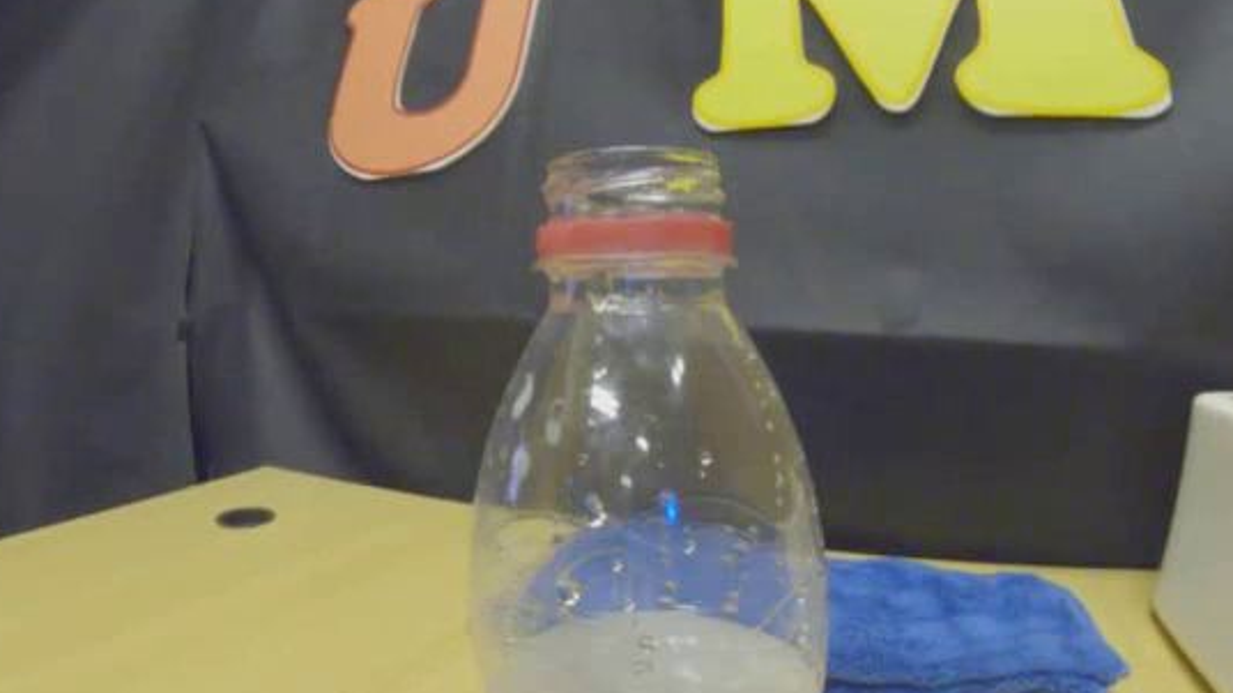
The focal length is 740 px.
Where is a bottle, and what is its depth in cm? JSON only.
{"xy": [649, 560], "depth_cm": 10.0}
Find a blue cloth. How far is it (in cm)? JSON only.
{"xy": [955, 641], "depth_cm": 36.2}
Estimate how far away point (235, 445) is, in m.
0.900
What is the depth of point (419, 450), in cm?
72.1
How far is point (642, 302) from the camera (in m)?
0.107
